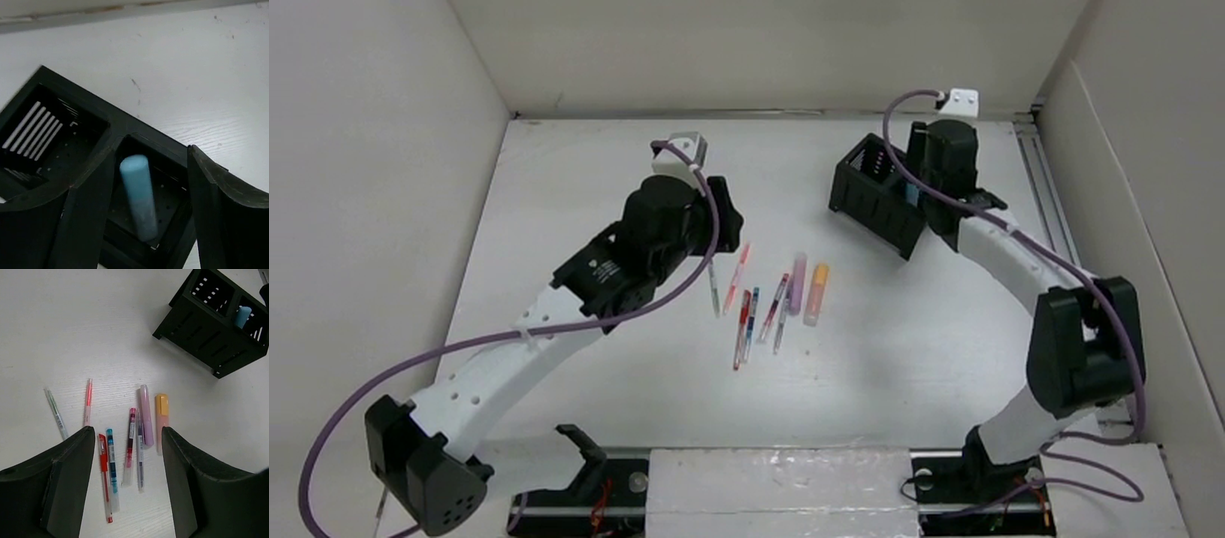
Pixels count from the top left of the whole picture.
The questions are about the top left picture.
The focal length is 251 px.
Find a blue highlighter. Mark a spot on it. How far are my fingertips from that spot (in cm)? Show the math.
Where the fingertips would meet: at (150, 151), depth ≈ 14.9 cm
Blue highlighter: at (139, 196), depth ≈ 21.2 cm
Ahead = object depth − fingertip depth = 21.2 − 14.9 = 6.3 cm
Right of the fingertips ≈ -1.2 cm
Down from the fingertips ≈ 4.7 cm
Total distance = √(ahead² + right² + down²) = √(6.3² + (-1.2)² + 4.7²) = 8.0 cm
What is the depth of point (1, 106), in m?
0.34
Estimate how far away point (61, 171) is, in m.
0.29
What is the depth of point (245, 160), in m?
0.33
